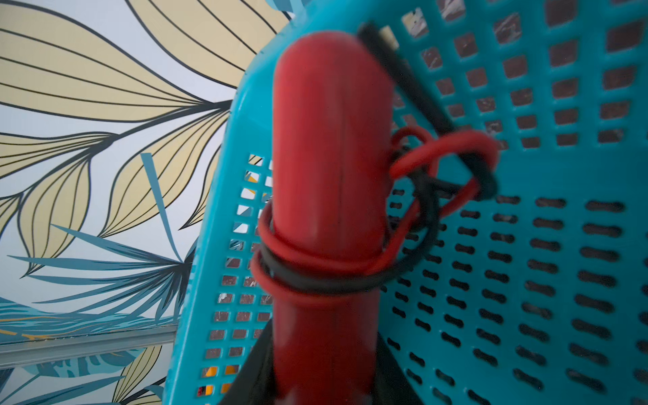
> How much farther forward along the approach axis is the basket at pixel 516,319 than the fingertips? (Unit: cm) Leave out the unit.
0.8
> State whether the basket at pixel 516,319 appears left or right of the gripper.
right
